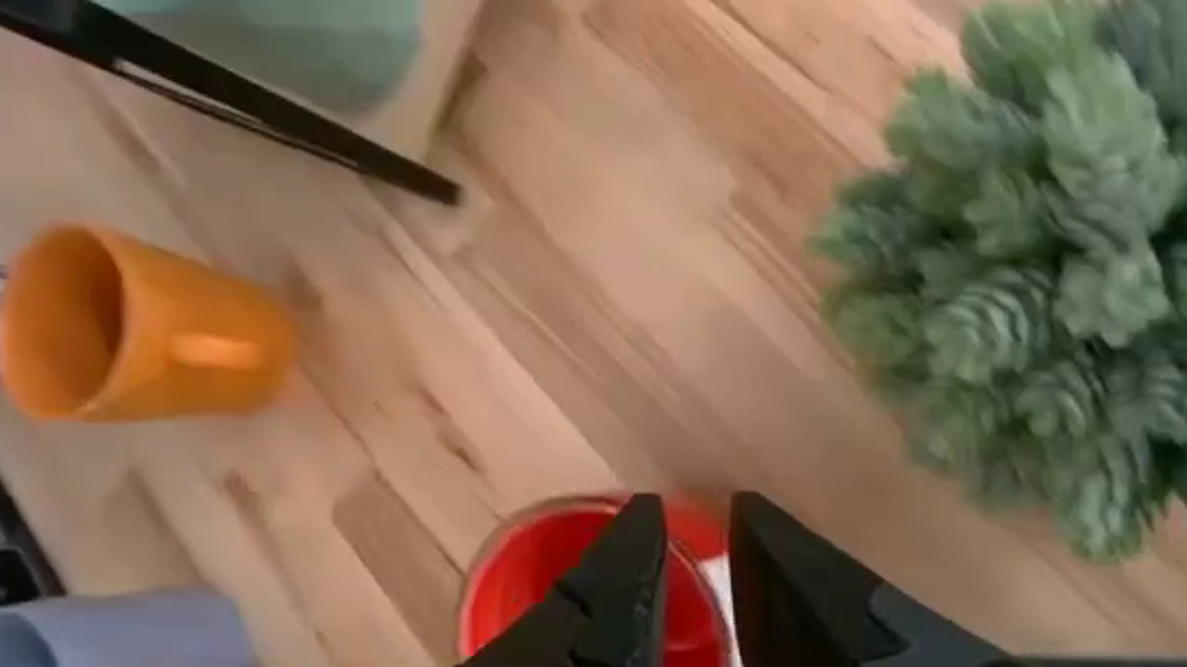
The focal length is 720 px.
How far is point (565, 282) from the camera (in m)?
0.333
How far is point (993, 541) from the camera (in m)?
0.267
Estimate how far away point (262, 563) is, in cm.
38.5
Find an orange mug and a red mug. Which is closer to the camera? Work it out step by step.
Orange mug: pixel (140, 335), depth ≈ 29.3 cm
Red mug: pixel (534, 550), depth ≈ 22.4 cm
Depths: 22.4 < 29.3
Closer to the camera: red mug
